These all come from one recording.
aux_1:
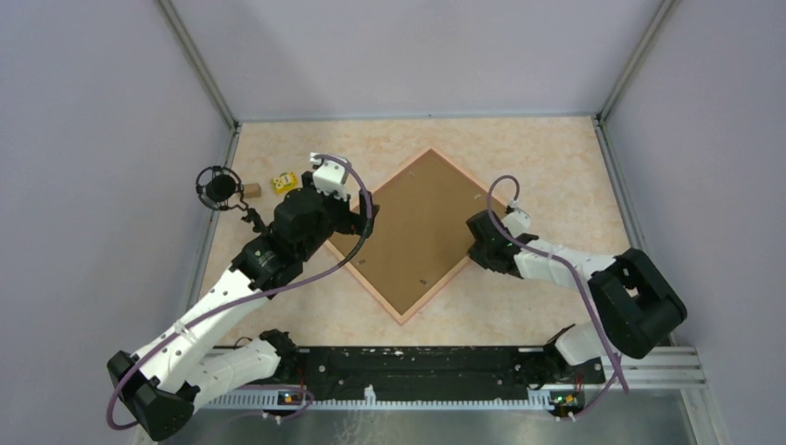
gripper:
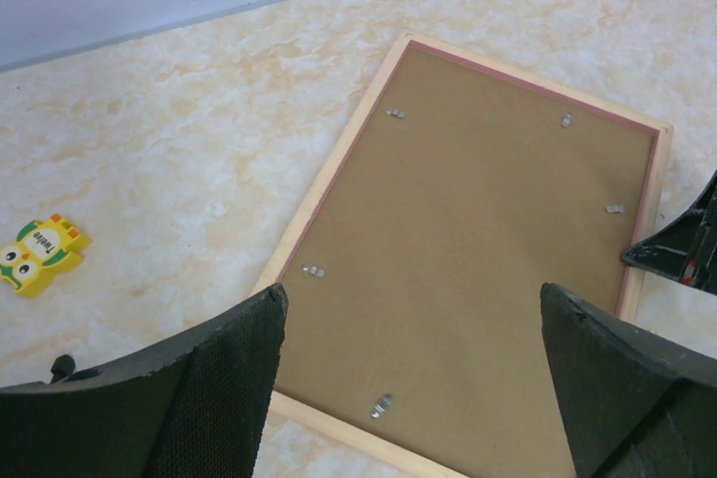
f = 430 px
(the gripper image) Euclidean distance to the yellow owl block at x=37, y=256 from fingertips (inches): 16
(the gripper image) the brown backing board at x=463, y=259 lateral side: right
